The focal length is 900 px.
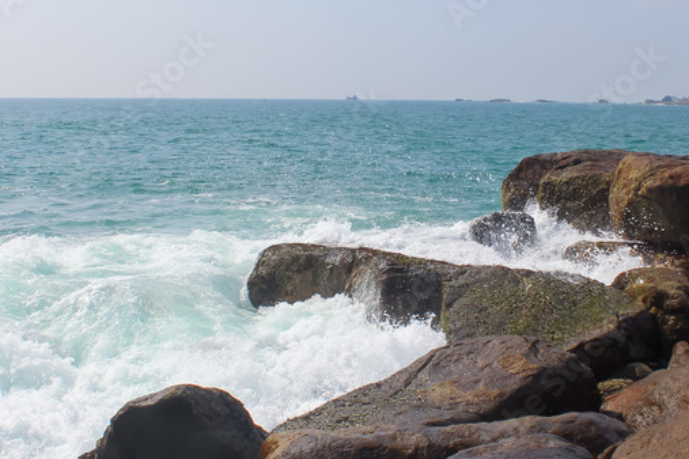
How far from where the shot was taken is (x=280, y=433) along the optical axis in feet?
20.5

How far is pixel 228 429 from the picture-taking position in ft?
21.9

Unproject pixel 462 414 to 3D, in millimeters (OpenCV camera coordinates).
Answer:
(829, 1287, 6346)

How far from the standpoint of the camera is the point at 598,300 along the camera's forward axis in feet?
28.8

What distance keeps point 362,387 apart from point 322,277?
14.5 feet

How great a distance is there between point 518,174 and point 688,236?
16.2 ft

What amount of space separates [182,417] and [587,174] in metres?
9.06

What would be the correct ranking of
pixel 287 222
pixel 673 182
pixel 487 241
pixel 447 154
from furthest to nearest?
pixel 447 154 > pixel 287 222 > pixel 487 241 > pixel 673 182

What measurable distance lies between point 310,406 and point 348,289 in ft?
8.56

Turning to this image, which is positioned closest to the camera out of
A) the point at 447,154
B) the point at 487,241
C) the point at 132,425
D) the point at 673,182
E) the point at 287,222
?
the point at 132,425

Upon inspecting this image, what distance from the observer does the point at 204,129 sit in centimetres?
5528

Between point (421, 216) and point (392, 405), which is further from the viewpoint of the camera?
point (421, 216)

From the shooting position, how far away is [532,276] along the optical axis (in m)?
9.65

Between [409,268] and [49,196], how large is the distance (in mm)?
14835

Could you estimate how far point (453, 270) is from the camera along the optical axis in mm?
10448

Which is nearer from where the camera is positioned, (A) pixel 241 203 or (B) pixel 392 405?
(B) pixel 392 405

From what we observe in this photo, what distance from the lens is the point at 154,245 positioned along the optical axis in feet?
52.6

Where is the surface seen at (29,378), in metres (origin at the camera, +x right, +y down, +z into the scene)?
(-3.20, 1.51, 9.76)

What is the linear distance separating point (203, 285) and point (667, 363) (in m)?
6.65

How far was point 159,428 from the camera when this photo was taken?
6.59 m

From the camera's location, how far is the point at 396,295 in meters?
10.5

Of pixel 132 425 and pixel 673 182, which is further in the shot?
pixel 673 182

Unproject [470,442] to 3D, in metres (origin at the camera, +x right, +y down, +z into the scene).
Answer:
(0.76, 1.26, 5.43)
